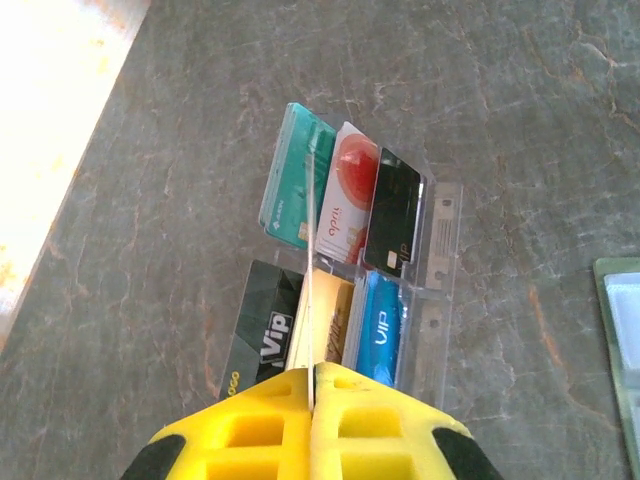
Prompt: Ranking point (470,290) and point (429,52) by distance from the camera, which comes out farther?
Response: point (429,52)

Prompt: what is distance of point (380,227) to the camera
Response: 0.27 metres

Prompt: How far is point (375,260) from me, looking through this camera?
Response: 0.26 metres

Prompt: Point (504,209) is it farther from camera than point (38,443)?
Response: no

Prompt: Checking: how far is point (121,421) from my camera right now?
Response: 0.35 metres

Prompt: Using depth, how far is point (375,260) from point (380,227)?
Response: 0.02 metres

Prompt: Distance of point (429,52) relative to point (38,443)?
Response: 0.53 metres

